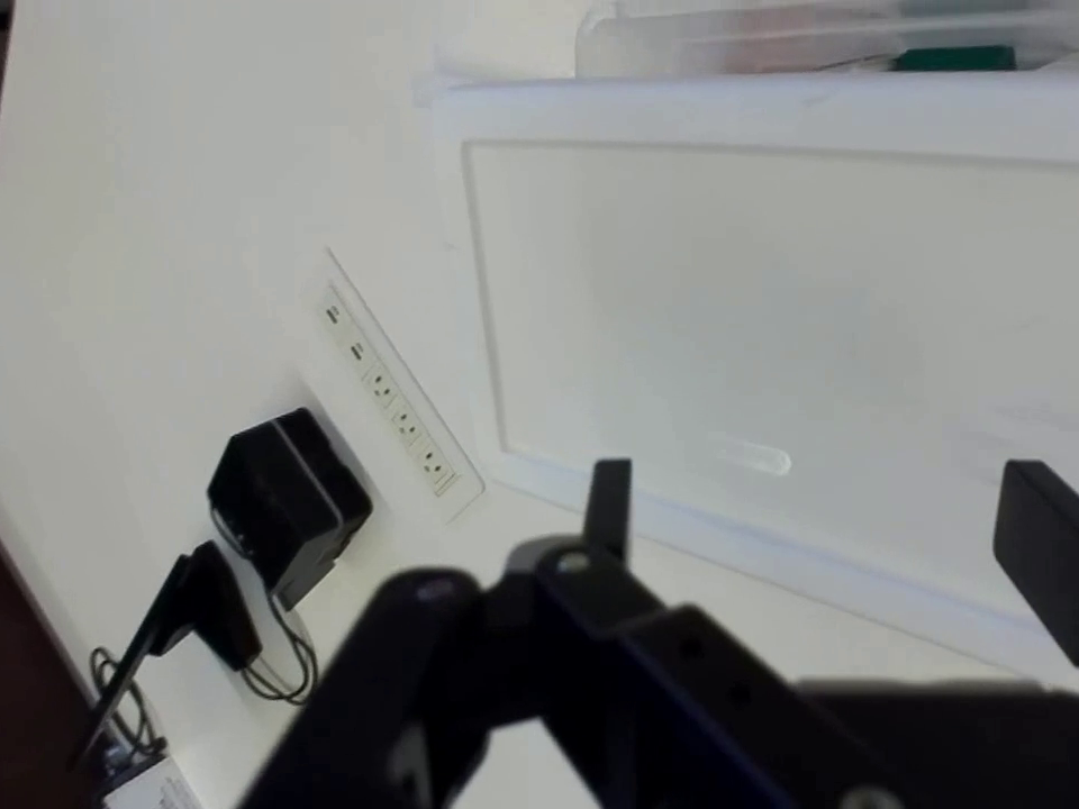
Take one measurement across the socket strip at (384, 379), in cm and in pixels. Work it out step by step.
Real span: about 22.1 cm
Opposite edges: (324, 287), (467, 505)
Apparent span = sqrt((467 - 324)^2 + (505 - 287)^2) = 261 px
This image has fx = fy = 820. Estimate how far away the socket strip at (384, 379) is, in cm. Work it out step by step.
Distance = focal length * real span / apparent span = 820 * 22.1 / 261 = 69.4 cm
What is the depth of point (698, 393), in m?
0.355
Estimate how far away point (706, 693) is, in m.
0.086
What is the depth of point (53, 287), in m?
1.045
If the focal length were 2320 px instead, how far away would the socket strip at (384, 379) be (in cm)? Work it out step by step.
Distance = focal length * real span / apparent span = 2320 * 22.1 / 261 = 196.4 cm
